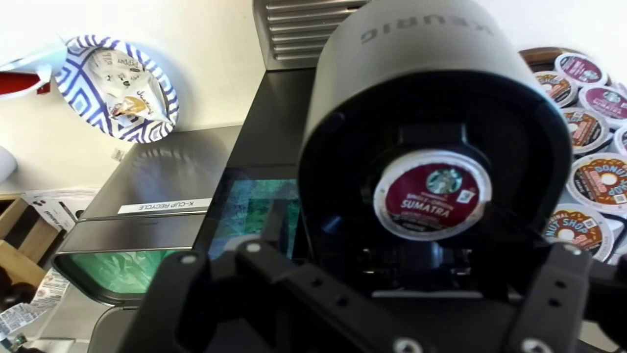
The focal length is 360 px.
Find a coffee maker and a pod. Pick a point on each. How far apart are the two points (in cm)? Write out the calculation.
Coffee maker: pixel (416, 53), depth ≈ 13.8 cm
Pod: pixel (436, 196), depth ≈ 15.7 cm
Gap in the image plane ≈ 5.8 cm
Depth gap = 15.7 − 13.8 = 1.9 cm
Total distance = √(gap in the image plane² + depth gap²) = √(5.8² + 1.9²) = 6.1 cm
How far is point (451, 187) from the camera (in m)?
0.153
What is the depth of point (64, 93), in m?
0.460
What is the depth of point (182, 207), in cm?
40.5
